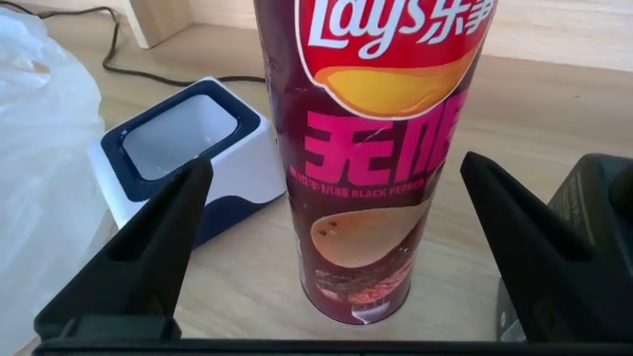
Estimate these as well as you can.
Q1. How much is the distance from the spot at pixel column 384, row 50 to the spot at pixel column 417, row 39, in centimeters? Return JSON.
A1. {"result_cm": 0.8}

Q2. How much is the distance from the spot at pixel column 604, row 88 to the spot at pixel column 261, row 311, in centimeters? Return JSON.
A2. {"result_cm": 37.9}

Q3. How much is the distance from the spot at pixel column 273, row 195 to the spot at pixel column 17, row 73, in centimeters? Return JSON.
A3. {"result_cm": 20.0}

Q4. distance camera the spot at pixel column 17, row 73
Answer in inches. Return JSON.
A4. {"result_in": 8.9}

